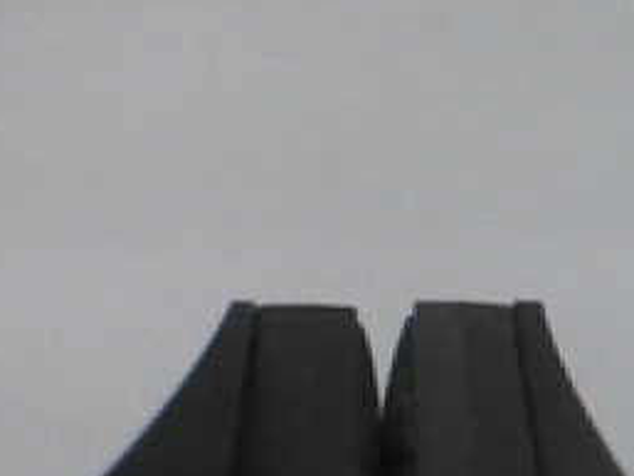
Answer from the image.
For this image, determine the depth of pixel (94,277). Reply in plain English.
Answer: From the viewpoint of this photo, pixel (94,277) is 4 ft away.
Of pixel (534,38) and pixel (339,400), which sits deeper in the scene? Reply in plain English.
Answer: Checking pixel (534,38) against pixel (339,400), the farther from the camera turns out to be pixel (534,38).
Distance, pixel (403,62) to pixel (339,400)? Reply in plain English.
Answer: A straight line from pixel (403,62) to pixel (339,400) would be 5 ft long.
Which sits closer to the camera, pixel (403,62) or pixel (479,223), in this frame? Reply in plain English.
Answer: Of pixel (403,62) and pixel (479,223), the camera is closer to pixel (479,223).
